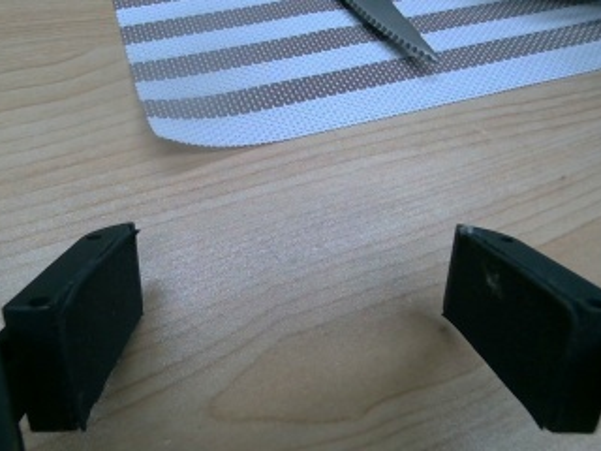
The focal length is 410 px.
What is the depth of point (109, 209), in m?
0.117
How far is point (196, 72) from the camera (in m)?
0.145
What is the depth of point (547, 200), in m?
0.126
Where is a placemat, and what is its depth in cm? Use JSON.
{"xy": [258, 70], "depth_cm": 14.7}
